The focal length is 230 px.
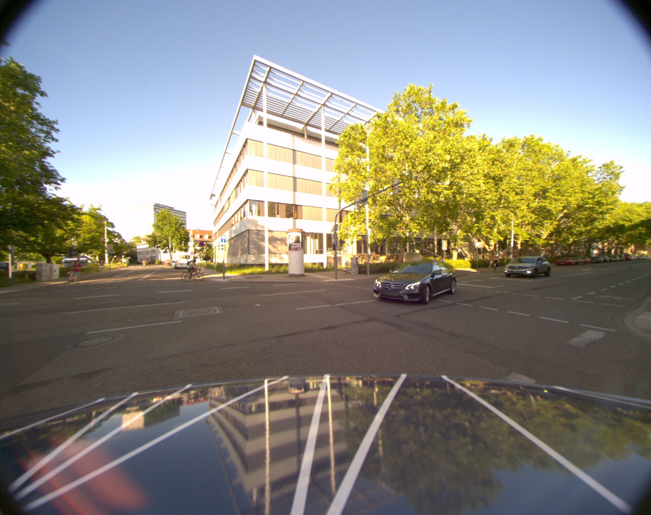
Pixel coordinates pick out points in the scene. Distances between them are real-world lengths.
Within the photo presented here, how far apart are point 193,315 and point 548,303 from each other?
12667 mm

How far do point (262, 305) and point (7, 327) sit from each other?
6448 mm

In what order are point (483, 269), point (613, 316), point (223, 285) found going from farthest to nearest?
point (483, 269) → point (223, 285) → point (613, 316)

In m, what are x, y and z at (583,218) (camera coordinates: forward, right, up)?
(46.02, 51.67, 8.25)

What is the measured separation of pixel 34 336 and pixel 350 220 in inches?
818

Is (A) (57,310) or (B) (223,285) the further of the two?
(B) (223,285)

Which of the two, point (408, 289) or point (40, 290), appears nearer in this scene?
point (408, 289)

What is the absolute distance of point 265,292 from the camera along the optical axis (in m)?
11.8

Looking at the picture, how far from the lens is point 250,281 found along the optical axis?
1731cm

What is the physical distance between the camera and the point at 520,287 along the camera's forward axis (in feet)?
42.9

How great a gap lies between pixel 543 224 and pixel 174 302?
209 ft

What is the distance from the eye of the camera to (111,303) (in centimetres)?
914

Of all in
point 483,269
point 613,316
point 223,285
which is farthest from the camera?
point 483,269

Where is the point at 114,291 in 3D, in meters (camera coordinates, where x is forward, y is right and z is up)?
(12.93, -12.01, -1.74)

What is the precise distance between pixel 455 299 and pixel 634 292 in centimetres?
1010

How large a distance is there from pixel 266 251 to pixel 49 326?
76.7ft

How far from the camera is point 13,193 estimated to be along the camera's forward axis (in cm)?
1584

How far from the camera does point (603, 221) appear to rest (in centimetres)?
4606

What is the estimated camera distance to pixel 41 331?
18.2ft

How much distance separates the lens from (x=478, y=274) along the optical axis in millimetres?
23902

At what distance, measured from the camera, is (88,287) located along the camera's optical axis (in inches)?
609

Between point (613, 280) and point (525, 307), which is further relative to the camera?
point (613, 280)

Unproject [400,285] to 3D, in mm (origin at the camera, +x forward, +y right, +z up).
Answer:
(7946, 2565, -877)
